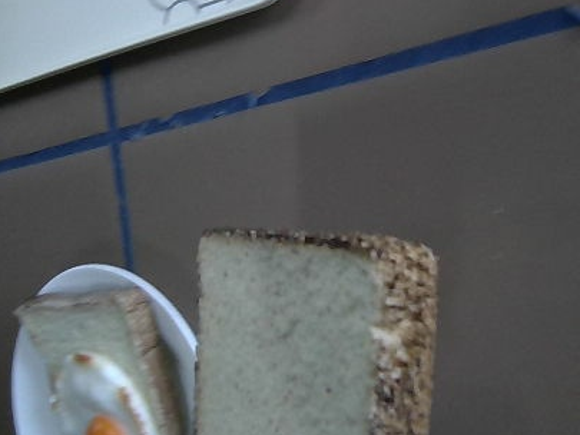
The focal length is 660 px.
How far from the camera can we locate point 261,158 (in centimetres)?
39.0

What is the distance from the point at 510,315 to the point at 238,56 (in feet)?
0.71

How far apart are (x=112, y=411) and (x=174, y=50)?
0.23 meters

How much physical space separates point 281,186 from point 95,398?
6.76 inches

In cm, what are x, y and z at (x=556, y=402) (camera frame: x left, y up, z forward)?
(-11.9, -8.3, 29.5)

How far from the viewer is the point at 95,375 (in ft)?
1.34

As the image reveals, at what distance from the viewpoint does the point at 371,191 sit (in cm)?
34.6

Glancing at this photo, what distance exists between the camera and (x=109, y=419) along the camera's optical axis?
41.0cm

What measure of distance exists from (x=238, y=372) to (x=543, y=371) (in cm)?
18.9

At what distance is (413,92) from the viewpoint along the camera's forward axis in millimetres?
329

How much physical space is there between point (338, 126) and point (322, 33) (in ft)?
0.17

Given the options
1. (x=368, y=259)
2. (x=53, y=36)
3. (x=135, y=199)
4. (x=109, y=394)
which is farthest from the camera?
(x=53, y=36)

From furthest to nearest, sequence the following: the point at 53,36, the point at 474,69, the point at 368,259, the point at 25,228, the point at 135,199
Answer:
1. the point at 25,228
2. the point at 53,36
3. the point at 135,199
4. the point at 474,69
5. the point at 368,259

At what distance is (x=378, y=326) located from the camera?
13.7 cm

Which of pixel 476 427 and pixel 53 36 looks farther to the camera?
pixel 53 36

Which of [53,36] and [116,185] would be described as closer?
[116,185]

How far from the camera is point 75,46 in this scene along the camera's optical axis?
48.7 cm

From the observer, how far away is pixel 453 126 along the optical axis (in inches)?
12.50

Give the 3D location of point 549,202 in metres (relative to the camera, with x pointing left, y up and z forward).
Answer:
(-0.116, 0.007, 0.292)

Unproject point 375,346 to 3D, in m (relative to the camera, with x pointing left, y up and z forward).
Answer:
(-0.018, -0.027, 0.137)

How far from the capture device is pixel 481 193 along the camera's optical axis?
1.017 feet

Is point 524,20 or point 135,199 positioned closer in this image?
point 524,20

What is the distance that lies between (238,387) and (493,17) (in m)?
0.22
